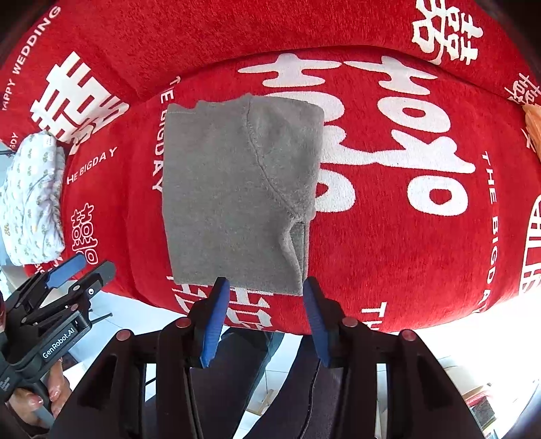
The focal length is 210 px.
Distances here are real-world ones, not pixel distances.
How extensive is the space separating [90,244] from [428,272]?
75.9cm

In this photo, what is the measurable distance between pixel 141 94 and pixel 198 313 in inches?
22.61

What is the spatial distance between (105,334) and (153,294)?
5.074 ft

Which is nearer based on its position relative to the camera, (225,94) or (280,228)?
(280,228)

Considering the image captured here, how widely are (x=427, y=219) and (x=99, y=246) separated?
69.6 centimetres

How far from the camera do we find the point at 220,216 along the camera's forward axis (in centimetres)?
26.5

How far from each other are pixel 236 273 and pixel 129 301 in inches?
49.39

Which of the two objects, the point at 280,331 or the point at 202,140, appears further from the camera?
the point at 280,331

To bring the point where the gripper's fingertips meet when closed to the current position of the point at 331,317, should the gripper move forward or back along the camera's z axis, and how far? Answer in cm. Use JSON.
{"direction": "back", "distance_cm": 4.5}

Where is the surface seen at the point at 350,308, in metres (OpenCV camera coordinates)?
(0.128, 0.118, 0.284)

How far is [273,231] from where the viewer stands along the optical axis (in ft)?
0.810

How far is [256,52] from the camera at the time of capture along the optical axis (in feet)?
0.944

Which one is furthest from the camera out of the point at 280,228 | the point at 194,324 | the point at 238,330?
the point at 238,330

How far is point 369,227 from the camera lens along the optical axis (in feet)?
0.849

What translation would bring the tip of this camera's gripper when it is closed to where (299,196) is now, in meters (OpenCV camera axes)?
(0.038, -0.076, 0.109)

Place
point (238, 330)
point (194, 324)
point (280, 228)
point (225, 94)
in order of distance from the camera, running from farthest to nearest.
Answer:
point (238, 330) → point (225, 94) → point (280, 228) → point (194, 324)

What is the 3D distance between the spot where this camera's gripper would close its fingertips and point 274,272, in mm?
126

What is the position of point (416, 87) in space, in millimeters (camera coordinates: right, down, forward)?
(265, -254, 228)

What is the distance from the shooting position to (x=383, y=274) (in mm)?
259

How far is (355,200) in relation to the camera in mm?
262

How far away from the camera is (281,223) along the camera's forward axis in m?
0.240

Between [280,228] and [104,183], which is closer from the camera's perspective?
[280,228]

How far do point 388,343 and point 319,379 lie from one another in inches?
12.38

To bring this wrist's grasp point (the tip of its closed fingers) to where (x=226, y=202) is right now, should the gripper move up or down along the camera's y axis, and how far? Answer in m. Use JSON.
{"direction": "up", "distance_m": 0.073}

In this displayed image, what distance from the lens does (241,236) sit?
0.261 m

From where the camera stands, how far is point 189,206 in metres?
0.273

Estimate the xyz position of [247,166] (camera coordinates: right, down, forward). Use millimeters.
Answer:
(-23, -80, 253)
